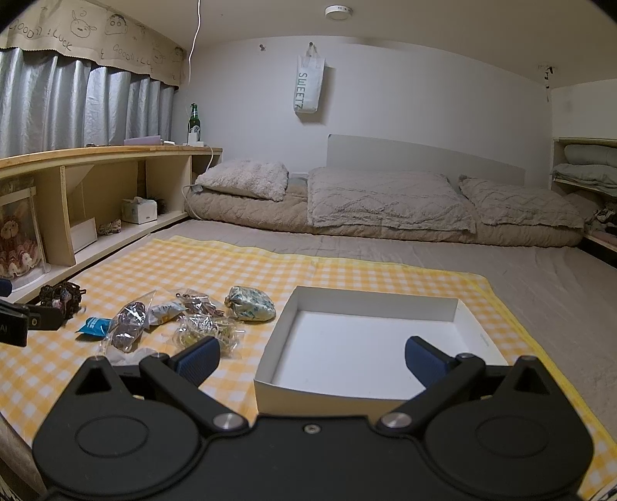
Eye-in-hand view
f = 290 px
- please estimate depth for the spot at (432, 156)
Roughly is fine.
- Somewhere near 1.35 m.
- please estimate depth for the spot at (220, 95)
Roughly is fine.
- Somewhere near 1.30 m.
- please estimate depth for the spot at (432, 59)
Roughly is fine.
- Somewhere near 1.14 m.
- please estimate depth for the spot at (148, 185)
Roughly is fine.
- Somewhere near 1.14 m.
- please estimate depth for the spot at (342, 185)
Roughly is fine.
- Somewhere near 1.18 m.
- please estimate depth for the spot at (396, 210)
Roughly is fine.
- Somewhere near 1.11 m.
